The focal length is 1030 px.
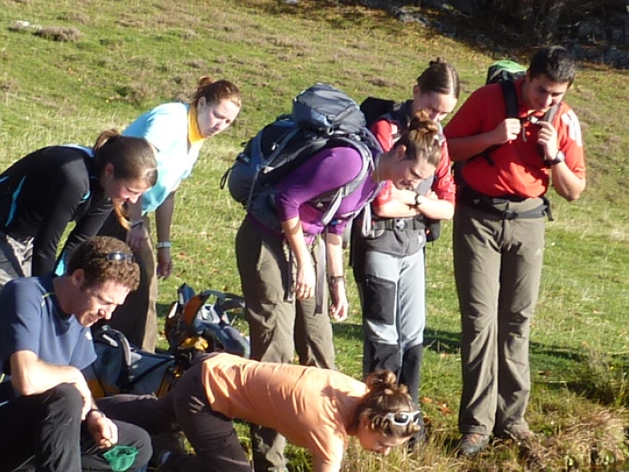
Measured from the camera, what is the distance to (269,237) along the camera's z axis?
17.0 ft

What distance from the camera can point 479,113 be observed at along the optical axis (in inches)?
232

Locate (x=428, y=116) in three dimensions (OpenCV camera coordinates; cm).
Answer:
(59, -62, 535)

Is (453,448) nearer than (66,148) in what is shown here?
No

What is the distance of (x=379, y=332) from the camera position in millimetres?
5680

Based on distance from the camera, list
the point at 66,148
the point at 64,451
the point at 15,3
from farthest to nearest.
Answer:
the point at 15,3
the point at 66,148
the point at 64,451

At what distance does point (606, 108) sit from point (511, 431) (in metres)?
24.0

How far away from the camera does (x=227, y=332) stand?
5854 millimetres

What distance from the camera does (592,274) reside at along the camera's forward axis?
43.5ft

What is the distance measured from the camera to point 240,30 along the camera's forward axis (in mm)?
29027

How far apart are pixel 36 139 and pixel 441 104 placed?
9.04m

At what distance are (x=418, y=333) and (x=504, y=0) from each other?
107ft

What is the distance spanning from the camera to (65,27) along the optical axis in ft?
79.8

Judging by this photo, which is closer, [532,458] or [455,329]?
[532,458]

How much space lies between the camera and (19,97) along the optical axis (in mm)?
17635

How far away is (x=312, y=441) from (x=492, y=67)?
2.88 meters

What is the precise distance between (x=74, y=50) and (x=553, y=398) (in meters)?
18.2

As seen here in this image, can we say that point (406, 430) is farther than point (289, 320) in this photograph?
No

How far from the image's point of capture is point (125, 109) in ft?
66.5

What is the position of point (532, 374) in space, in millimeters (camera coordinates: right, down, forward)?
(1688, 1071, 7983)

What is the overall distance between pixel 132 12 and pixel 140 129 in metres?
24.0

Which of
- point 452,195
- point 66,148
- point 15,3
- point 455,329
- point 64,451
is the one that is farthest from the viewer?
point 15,3

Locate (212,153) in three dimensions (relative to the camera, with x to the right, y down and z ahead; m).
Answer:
(-1.62, -1.31, 16.36)
